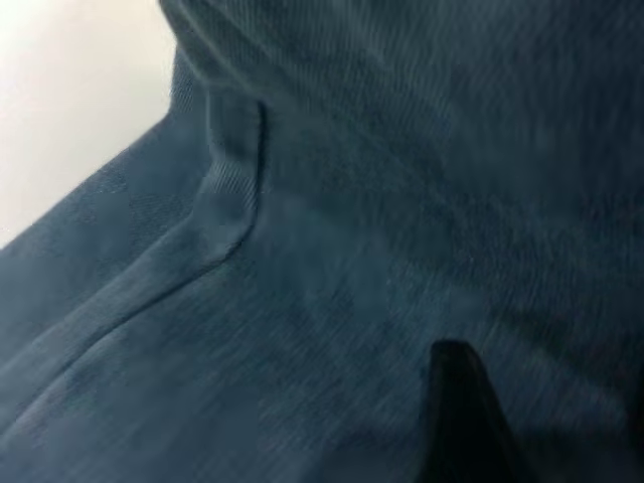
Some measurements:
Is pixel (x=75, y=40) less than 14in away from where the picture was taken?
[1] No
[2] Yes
[2] Yes
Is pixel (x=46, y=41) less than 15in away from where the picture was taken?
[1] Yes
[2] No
[1] Yes
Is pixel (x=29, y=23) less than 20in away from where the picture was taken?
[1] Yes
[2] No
[1] Yes
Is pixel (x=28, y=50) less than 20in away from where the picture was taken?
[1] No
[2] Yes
[2] Yes
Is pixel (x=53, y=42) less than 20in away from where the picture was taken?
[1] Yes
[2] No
[1] Yes
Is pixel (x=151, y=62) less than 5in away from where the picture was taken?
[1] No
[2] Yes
[1] No
